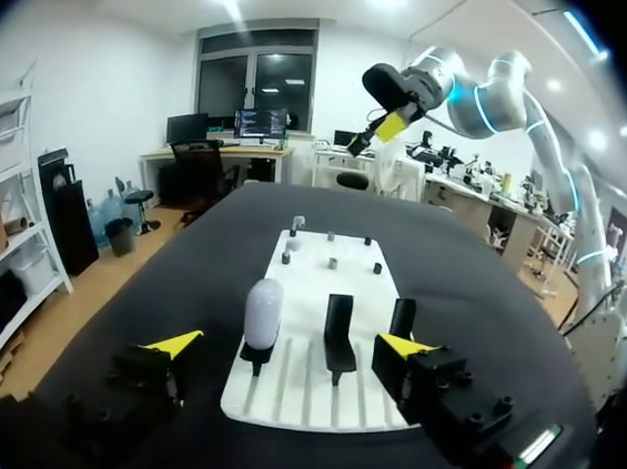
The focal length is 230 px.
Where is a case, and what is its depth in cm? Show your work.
Pixel: (263, 312)
Opposite edges: (259, 350), (267, 279)
Apparent size = √((267 − 259)² + (350 − 279)²) = 71 px
True size ≈ 5.1 cm
Distance from the camera = focal length × true size / apparent size = 230 × 5.1 / 71 = 16.5 cm
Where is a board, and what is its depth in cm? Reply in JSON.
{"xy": [305, 406], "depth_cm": 13.4}
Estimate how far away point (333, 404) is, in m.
0.135
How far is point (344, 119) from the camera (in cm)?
242.9
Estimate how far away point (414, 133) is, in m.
2.224
